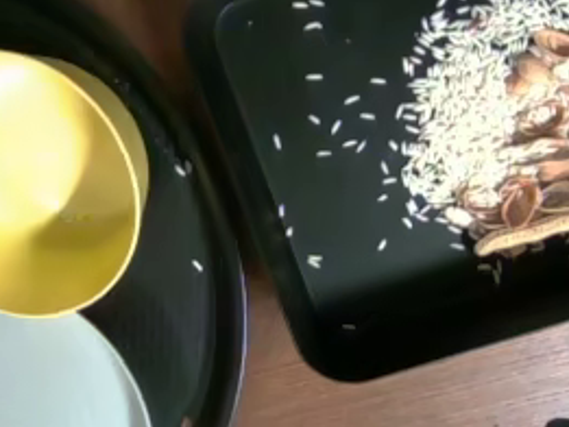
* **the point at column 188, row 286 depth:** 13.6 inches
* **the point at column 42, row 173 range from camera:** 13.1 inches
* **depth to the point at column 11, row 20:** 12.7 inches
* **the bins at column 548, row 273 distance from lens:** 13.5 inches
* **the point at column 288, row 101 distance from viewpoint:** 13.1 inches
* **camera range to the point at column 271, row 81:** 13.0 inches
